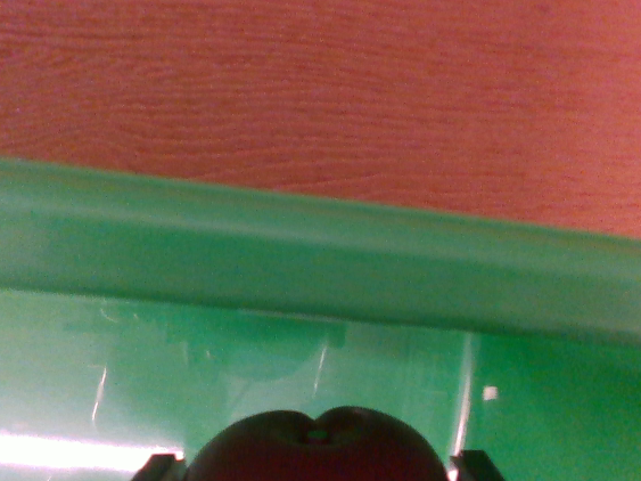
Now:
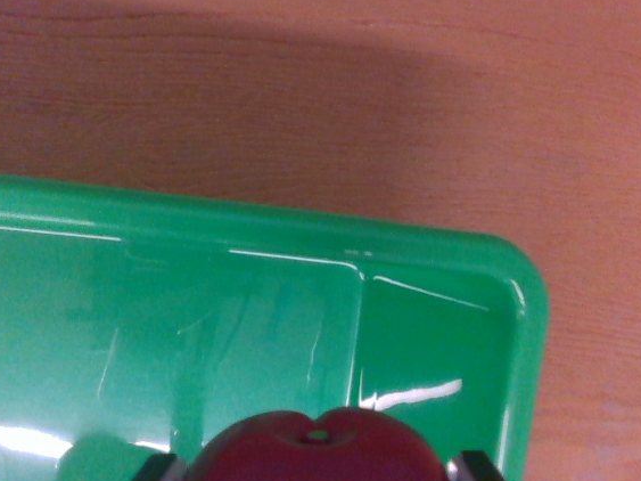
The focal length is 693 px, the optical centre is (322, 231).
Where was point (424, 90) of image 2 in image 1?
[580, 20]
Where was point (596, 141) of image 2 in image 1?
out of view
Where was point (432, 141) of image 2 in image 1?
[589, 104]
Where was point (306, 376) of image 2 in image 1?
hidden
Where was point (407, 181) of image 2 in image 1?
[547, 168]
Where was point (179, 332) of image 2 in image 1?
[185, 408]
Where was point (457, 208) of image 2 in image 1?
[623, 210]
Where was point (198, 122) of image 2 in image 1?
[218, 69]
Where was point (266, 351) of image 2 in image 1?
hidden
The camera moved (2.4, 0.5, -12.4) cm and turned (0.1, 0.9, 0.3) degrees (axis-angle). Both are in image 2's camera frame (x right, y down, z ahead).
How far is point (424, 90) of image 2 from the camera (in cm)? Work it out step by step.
Match in image 1: (580, 20)
Lens distortion: small
With the camera's turn undone = (580, 20) rotated by (-0.1, -0.9, -0.3) degrees = (566, 21)
Parallax in x = 566 - 424 = 142 px
Pixels from centre = 566 - 322 = 244 px
Depth = (focal length × move right - pixels from centre × move ahead) / parallax = (693 × 2.4 - 244 × (-12.4)) / 142 = (1663.2 - (-3025.6)) / 142 = 4688.8 / 142 = 33.0 cm
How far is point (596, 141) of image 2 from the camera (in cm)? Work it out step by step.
Match in image 1: out of view, so can't triangulate
Estimated depth ≈ 35.2 cm
